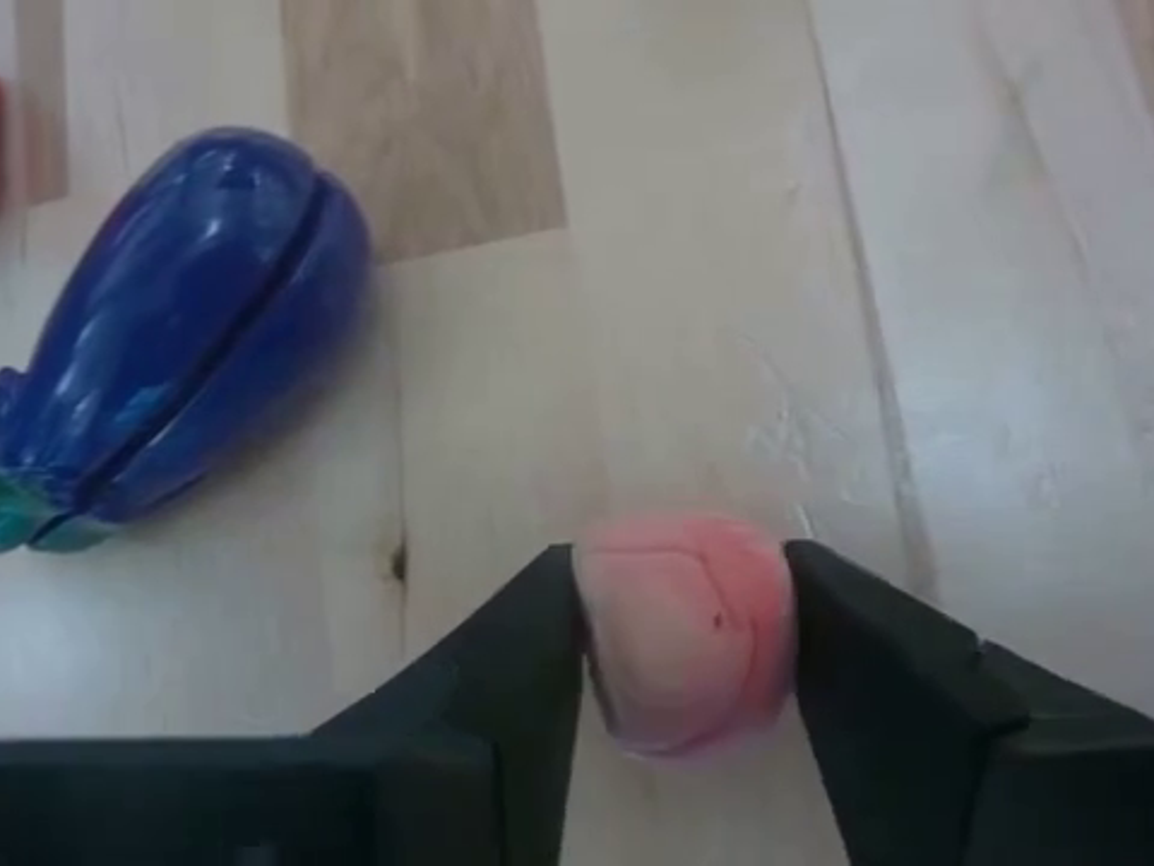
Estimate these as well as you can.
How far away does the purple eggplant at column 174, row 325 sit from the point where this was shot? Maybe 9.7 cm.
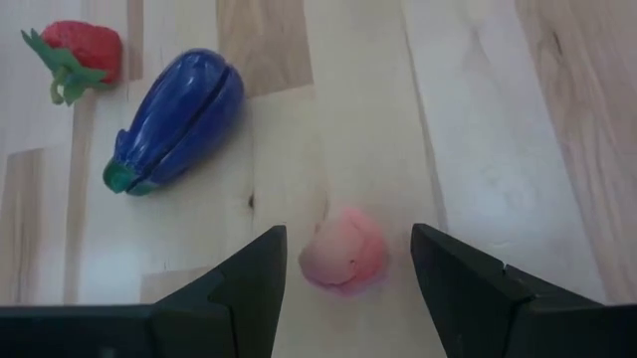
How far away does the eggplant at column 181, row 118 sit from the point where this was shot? Maybe 12.6 cm.
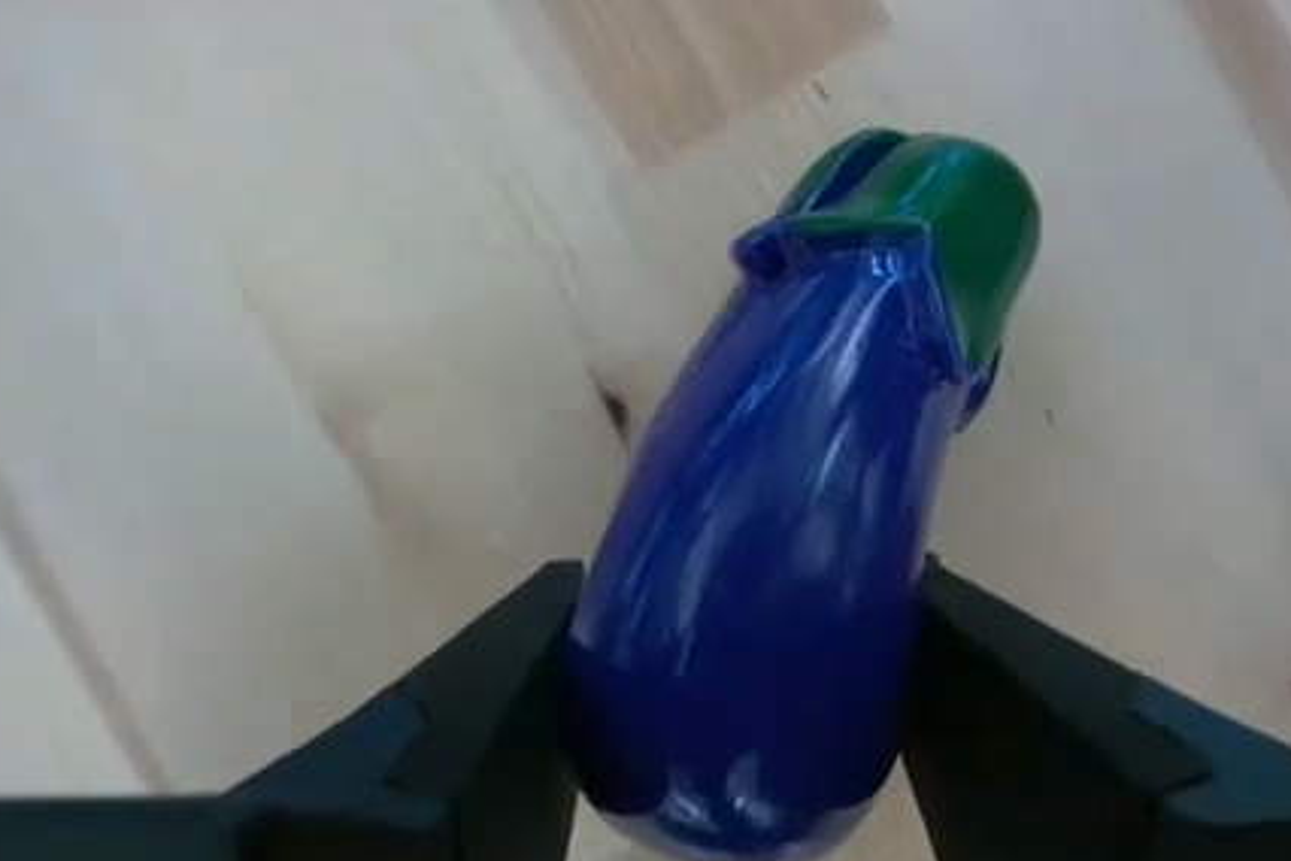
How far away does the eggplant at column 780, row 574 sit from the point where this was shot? Maybe 8.0 cm.
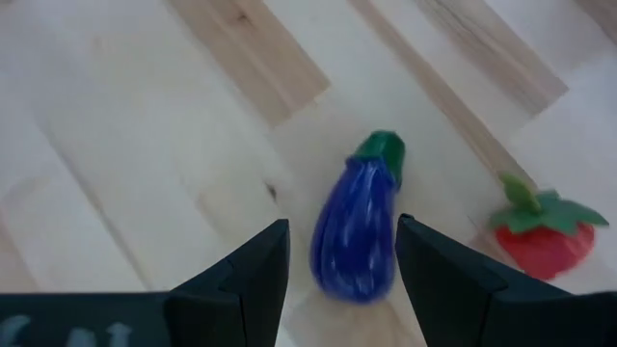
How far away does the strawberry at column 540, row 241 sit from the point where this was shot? Maybe 11.9 cm.
